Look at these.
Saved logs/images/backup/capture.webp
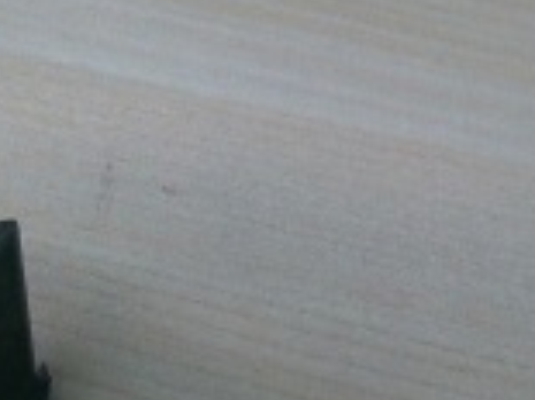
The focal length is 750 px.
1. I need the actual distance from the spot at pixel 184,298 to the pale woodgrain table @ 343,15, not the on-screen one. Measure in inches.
2.2 inches
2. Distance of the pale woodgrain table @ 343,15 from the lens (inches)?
5.1 inches
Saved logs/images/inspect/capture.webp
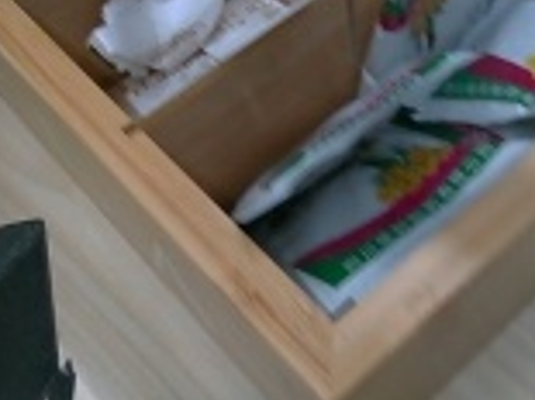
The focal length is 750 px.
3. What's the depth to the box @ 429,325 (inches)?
6.0 inches
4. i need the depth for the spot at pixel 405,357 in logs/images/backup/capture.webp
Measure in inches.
4.0 inches
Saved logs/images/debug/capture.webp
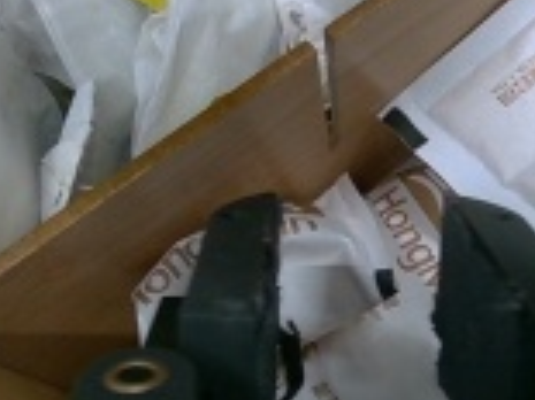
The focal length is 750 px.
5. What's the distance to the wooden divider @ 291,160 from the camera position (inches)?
5.1 inches
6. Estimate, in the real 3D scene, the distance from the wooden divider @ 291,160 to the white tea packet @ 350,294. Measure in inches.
1.0 inches
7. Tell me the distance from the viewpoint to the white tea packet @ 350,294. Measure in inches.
5.0 inches
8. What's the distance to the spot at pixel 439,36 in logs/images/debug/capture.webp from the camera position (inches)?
5.1 inches
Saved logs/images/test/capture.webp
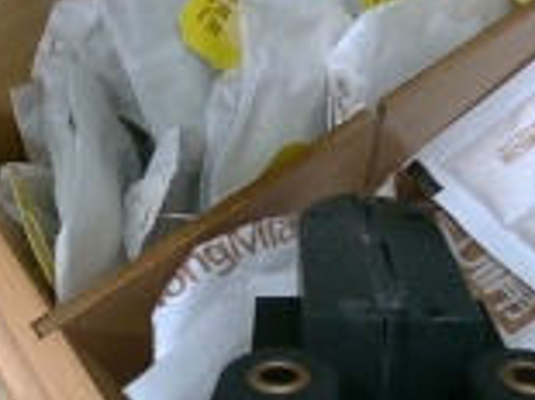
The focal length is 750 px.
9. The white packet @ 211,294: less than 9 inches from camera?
yes
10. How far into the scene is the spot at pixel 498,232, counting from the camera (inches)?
6.1 inches
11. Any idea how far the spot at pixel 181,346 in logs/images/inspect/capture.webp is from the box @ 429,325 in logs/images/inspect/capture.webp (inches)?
3.8 inches
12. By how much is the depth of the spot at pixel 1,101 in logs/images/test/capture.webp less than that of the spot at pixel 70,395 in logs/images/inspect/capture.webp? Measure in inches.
1.7 inches
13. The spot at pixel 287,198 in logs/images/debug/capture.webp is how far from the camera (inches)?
5.5 inches
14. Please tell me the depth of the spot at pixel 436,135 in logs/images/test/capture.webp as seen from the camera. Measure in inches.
6.7 inches
